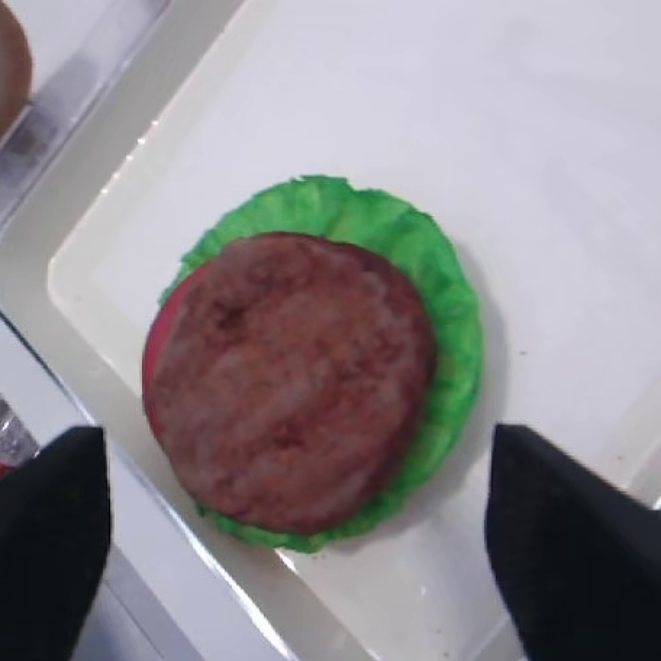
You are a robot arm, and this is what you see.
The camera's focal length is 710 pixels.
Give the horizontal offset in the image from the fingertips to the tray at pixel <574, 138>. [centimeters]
About 9.2 centimeters right, I think.
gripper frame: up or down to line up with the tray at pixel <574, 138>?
The gripper should go up.
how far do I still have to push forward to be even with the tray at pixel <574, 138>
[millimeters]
135 millimeters along the approach axis.
